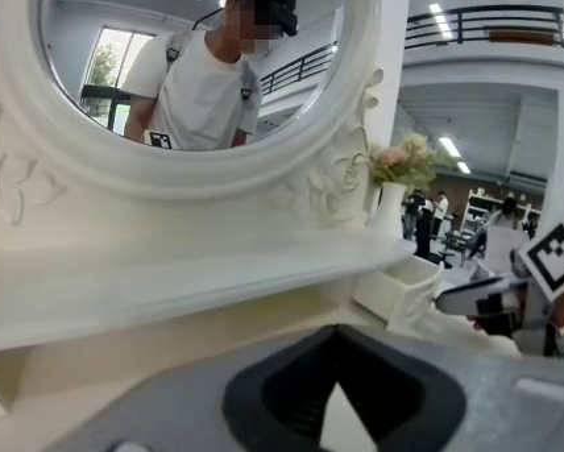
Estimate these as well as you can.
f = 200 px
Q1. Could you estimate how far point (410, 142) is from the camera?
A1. About 35.7 centimetres from the camera.

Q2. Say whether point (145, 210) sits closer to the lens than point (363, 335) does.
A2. No

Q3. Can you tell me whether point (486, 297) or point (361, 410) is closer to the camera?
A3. Looks like point (361, 410).

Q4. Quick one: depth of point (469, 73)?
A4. 117.6 centimetres from the camera.

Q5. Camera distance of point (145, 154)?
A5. The depth is 17.5 centimetres.

